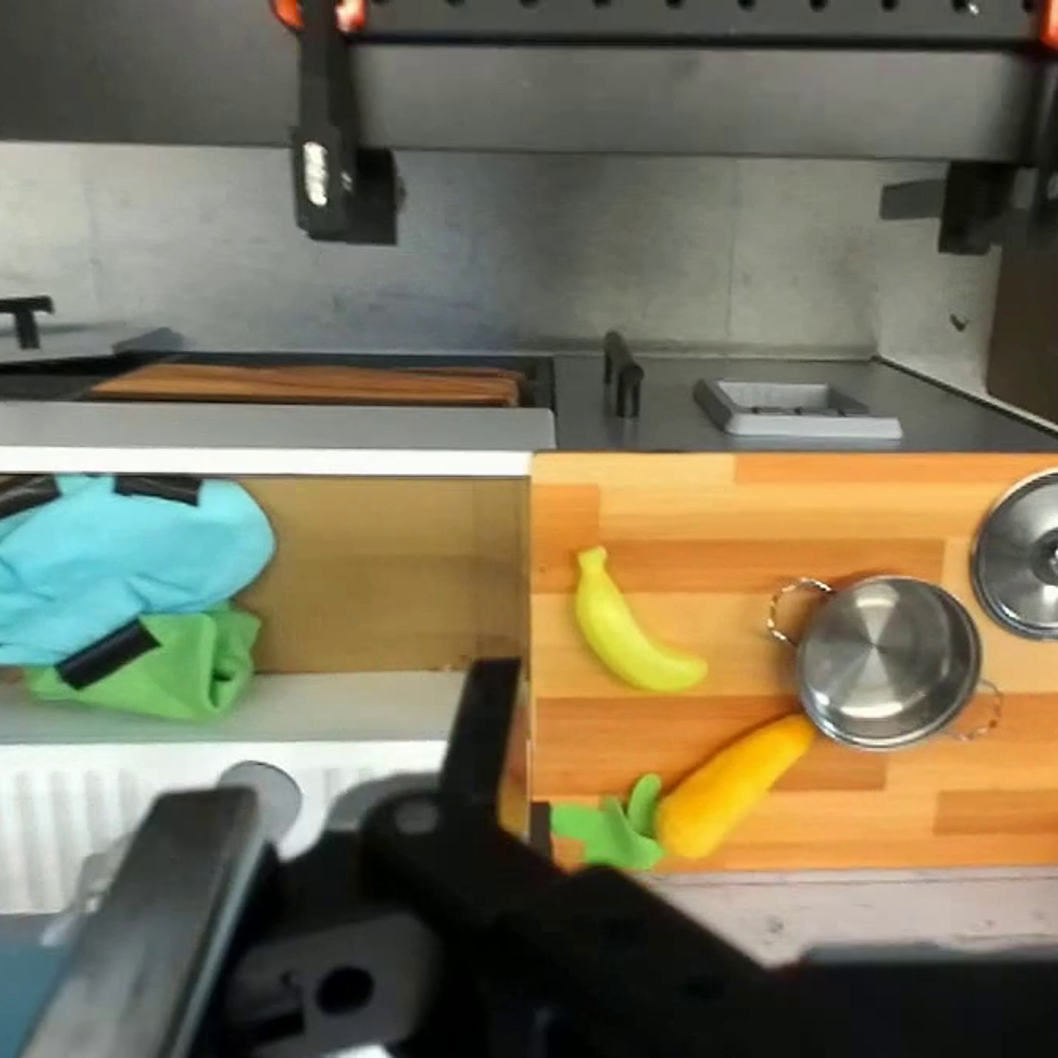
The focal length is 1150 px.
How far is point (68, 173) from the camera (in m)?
1.146
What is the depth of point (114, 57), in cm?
43.0
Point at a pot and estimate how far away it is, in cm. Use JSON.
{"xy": [890, 662], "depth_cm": 63.6}
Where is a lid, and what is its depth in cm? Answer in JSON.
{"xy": [1027, 542], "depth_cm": 62.2}
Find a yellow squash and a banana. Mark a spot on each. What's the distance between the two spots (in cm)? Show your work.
Yellow squash: pixel (736, 786), depth ≈ 63.1 cm
Banana: pixel (625, 630), depth ≈ 59.9 cm
Offset in the image plane ≈ 10.5 cm
Depth offset = 63.1 − 59.9 = 3.2 cm
Total distance = √(offset in the image plane² + depth offset²) = √(10.5² + 3.2²) = 11.0 cm
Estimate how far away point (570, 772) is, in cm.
64.4
